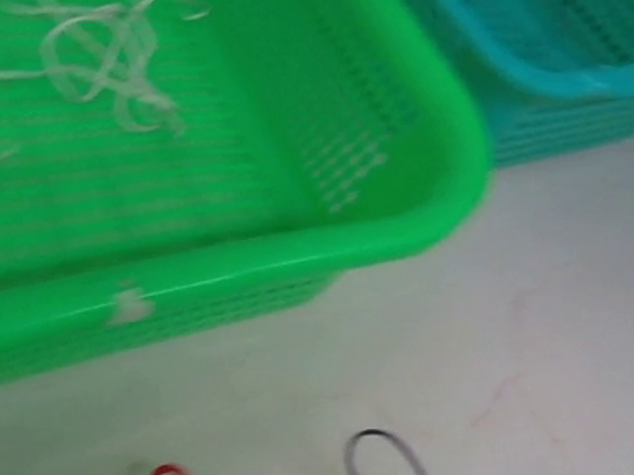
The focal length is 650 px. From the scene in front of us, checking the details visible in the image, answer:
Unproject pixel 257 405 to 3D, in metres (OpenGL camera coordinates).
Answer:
(-0.024, -0.068, -0.258)

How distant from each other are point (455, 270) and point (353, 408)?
10.2 cm

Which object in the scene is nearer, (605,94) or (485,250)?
(605,94)

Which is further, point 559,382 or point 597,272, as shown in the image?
point 597,272

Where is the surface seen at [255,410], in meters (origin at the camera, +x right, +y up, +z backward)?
(-0.024, -0.069, -0.256)

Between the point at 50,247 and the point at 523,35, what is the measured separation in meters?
0.38

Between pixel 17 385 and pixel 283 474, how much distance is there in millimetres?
102

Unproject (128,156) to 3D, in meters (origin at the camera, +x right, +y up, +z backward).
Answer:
(-0.086, 0.036, -0.309)

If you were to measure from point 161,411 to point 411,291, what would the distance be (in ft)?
0.44

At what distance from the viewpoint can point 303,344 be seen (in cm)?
28.1

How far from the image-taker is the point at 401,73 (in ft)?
0.88

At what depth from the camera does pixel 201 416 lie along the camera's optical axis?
248 millimetres

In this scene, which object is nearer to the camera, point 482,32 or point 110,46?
point 482,32

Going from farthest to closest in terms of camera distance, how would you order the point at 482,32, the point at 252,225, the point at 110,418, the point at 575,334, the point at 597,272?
the point at 597,272, the point at 575,334, the point at 252,225, the point at 482,32, the point at 110,418

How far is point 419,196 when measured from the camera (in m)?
0.25

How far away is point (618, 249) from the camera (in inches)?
15.09

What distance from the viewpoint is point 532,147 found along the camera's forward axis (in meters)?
0.37

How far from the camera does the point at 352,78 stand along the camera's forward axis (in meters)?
0.29

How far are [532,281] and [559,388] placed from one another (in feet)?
0.21

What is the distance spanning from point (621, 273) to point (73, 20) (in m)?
0.33

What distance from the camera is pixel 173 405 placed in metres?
0.25

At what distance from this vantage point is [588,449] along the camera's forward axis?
289 millimetres

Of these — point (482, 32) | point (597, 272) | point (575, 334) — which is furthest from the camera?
point (597, 272)
